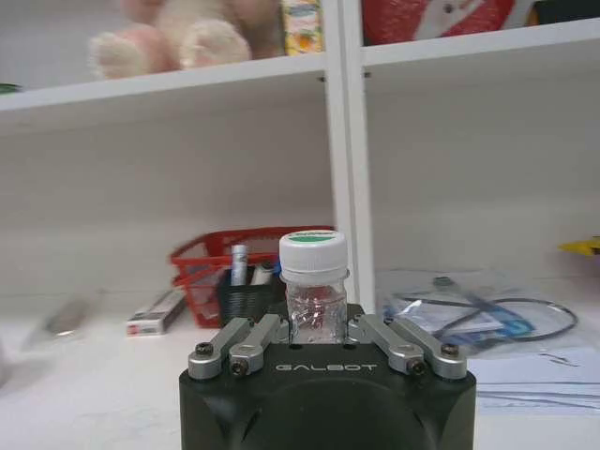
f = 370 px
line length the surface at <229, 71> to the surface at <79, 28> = 0.44 metres
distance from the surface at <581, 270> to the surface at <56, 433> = 0.77 metres
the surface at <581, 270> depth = 0.61 metres
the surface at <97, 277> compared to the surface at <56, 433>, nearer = The surface at <56, 433>
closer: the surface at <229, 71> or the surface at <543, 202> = The surface at <229, 71>
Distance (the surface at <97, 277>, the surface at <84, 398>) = 0.39 metres
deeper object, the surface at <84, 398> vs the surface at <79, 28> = The surface at <79, 28>
